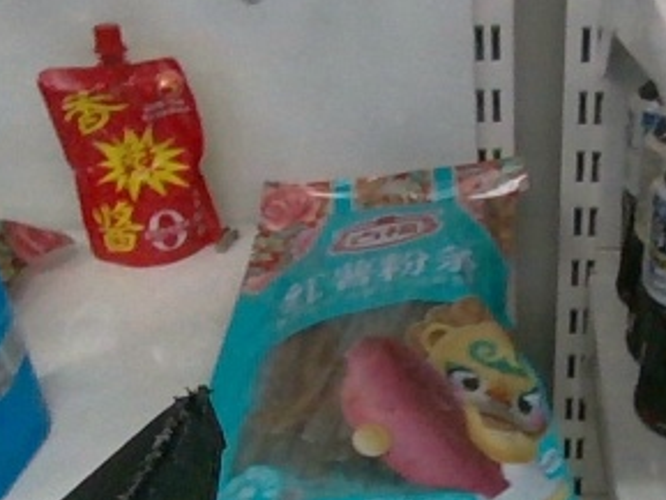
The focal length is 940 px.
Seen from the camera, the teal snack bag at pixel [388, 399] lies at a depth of 485mm.
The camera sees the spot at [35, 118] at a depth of 738mm.
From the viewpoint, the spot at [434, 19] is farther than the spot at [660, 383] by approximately 99mm.
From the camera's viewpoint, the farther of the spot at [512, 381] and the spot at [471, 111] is the spot at [471, 111].
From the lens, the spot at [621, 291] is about 698mm away.
